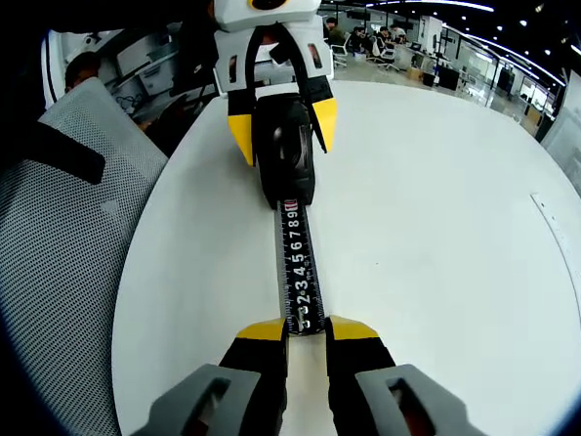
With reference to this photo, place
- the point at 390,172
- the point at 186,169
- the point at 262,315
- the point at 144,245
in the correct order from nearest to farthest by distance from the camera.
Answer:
1. the point at 262,315
2. the point at 144,245
3. the point at 390,172
4. the point at 186,169

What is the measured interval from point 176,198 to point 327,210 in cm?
16.8

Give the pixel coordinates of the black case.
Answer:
(284,157)

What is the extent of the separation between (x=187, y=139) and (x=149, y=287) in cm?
25.7

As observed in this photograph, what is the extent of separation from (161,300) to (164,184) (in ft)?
0.517

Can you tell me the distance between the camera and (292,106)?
0.138m

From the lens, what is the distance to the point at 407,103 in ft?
1.129

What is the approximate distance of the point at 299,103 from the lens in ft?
0.462

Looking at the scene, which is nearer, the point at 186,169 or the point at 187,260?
the point at 187,260

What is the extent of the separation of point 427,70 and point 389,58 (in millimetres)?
945

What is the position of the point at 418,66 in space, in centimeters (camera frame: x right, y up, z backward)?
(259.4, 318.2, -282.6)

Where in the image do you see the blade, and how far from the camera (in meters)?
[294, 265], 0.138 meters

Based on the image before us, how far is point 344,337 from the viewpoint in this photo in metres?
0.080

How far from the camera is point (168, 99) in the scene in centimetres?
83.4

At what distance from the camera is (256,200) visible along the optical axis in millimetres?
195

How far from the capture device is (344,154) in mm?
229

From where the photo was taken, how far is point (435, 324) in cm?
10.7

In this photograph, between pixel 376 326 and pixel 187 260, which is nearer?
pixel 376 326

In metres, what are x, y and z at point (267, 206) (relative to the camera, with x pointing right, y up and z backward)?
(-0.021, 0.010, -0.189)
